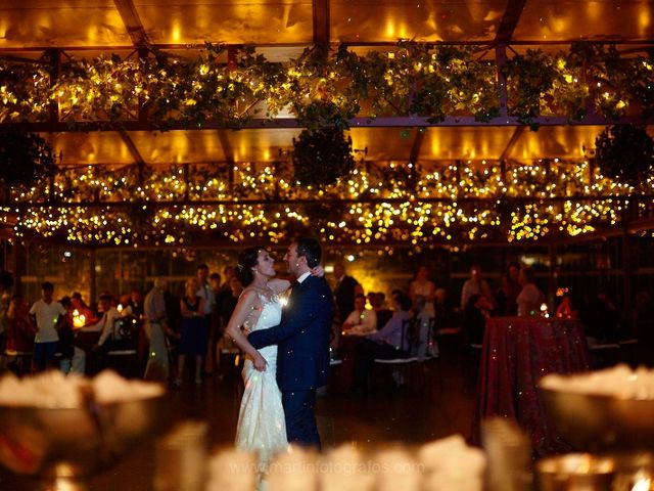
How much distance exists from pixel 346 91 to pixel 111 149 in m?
5.73

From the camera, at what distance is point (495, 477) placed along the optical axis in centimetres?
150

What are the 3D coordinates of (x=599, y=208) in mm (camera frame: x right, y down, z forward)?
(5142, -704, 18453)

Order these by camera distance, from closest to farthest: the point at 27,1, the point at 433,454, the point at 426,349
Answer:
the point at 433,454 < the point at 27,1 < the point at 426,349

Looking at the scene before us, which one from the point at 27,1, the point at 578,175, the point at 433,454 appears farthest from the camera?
the point at 578,175

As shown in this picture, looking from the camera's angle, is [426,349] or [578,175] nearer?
[426,349]

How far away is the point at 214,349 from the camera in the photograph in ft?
49.2

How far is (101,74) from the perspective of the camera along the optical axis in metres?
8.69

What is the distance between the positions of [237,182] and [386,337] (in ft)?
13.6

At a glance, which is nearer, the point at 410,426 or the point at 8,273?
the point at 410,426

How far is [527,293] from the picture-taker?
13.2 meters

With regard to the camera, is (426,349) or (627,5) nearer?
(627,5)

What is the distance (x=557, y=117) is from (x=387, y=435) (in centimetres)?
318

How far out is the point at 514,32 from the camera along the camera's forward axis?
9156mm

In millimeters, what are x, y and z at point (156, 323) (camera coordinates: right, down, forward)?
(-2315, 1064, 13297)

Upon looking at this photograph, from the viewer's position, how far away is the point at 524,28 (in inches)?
359

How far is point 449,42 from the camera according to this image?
9.07 metres

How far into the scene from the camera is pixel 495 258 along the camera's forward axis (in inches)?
995

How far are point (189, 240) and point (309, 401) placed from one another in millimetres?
14778

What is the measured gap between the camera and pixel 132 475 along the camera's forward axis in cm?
661

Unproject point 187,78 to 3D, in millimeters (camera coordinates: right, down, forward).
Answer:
(-1207, -1445, 8453)

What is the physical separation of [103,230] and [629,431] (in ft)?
63.7

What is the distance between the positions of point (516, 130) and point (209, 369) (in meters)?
5.78
